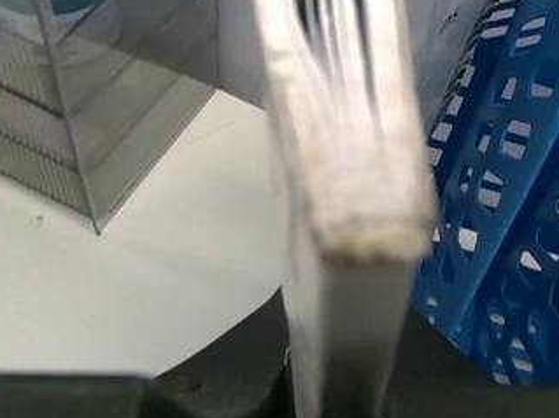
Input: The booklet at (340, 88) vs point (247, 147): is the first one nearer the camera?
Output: Yes.
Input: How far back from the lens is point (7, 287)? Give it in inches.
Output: 17.7 inches.
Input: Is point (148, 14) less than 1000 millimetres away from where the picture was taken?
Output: Yes.
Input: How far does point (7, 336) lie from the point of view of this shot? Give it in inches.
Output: 17.0 inches.
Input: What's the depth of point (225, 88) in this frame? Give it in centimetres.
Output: 56.0 centimetres.
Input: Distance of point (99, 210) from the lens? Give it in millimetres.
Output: 466 millimetres.
